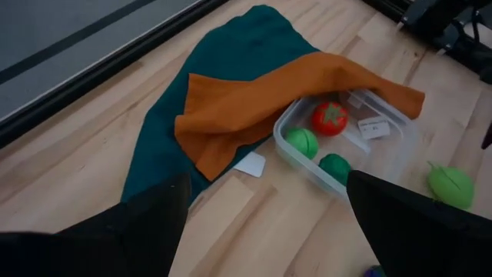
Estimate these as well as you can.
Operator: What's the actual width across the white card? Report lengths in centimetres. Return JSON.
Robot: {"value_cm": 3.6}
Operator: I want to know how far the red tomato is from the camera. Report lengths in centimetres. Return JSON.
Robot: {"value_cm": 37.5}
